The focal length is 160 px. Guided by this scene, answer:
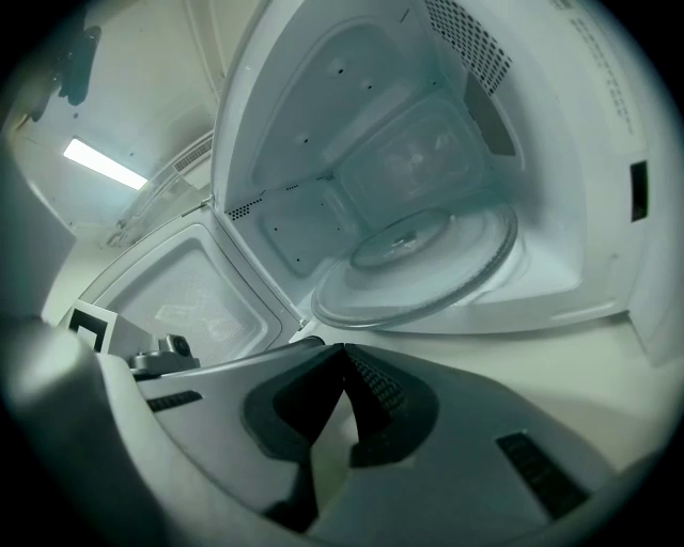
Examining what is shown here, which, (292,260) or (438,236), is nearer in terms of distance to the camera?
(438,236)

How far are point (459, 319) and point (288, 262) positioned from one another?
0.226 m

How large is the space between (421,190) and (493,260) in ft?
0.784

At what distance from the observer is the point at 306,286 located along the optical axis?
0.822 feet

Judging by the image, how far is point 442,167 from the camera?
0.718ft

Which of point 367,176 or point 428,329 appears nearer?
point 428,329

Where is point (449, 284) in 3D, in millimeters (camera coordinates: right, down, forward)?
(65, 10, 89)

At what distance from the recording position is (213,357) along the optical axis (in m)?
0.158

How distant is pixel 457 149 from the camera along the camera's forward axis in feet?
0.614

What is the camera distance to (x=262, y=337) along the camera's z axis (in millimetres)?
198

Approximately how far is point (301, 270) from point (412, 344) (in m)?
0.193

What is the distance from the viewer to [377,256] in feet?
0.704

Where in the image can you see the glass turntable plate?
(420, 267)

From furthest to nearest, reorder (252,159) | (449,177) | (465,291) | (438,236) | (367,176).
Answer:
(367,176) > (449,177) > (438,236) > (252,159) > (465,291)

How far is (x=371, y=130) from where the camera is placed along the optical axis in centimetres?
22.8

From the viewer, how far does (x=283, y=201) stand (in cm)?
25.4

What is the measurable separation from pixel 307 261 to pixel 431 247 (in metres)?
0.192

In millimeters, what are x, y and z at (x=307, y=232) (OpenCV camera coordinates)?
(-68, -66, 284)
